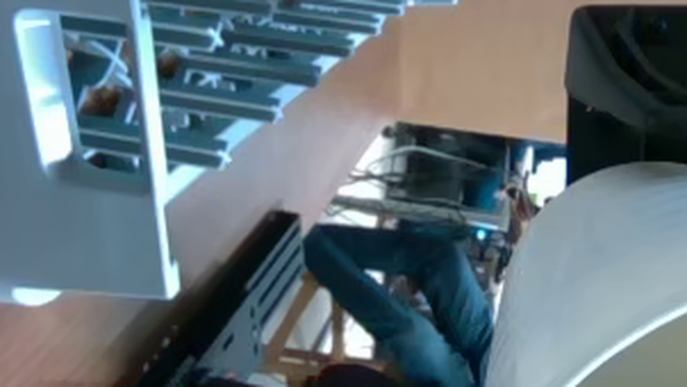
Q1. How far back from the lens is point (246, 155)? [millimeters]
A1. Roughly 568 millimeters.

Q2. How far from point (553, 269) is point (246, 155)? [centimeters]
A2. Around 48.0 centimeters.

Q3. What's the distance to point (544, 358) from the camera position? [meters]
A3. Somewhere near 0.077 meters.

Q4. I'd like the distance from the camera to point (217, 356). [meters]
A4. 0.524 meters.

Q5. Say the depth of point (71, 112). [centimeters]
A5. Roughly 28.3 centimeters from the viewpoint.

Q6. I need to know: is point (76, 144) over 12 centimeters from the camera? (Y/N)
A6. Y.

